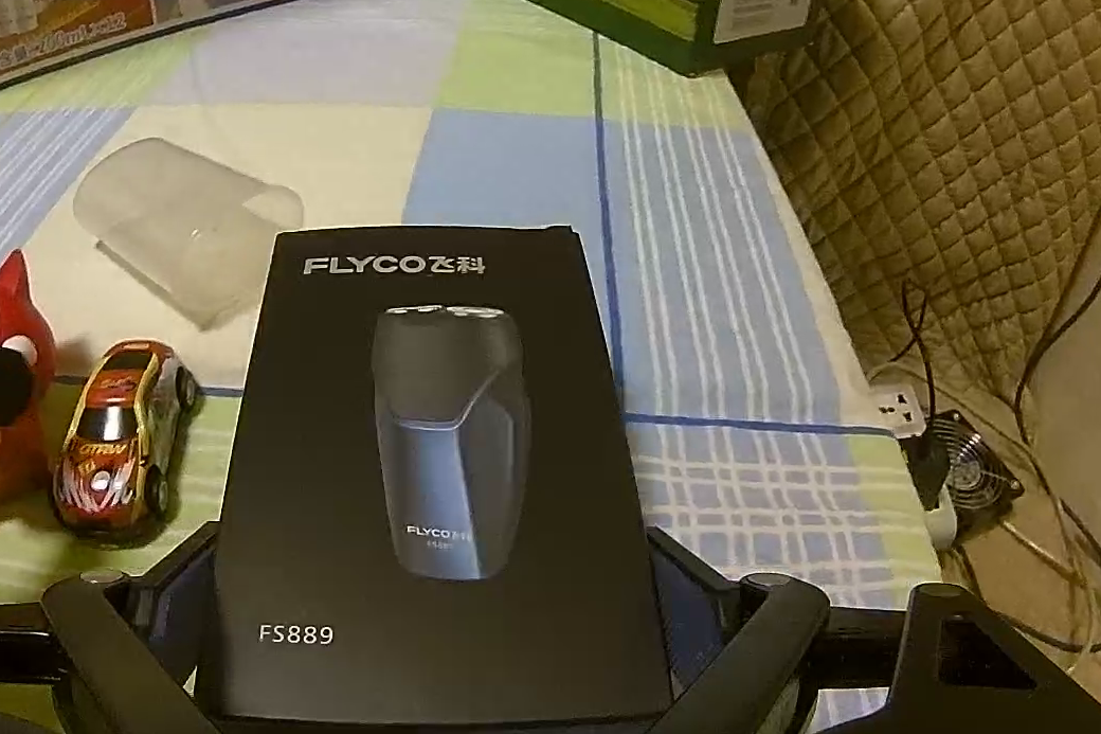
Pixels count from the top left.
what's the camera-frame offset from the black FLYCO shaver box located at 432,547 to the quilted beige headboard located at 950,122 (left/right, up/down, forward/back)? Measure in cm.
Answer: Right by 41.8 cm, then up by 21.5 cm, then forward by 40.4 cm
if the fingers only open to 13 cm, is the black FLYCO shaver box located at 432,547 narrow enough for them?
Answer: Yep
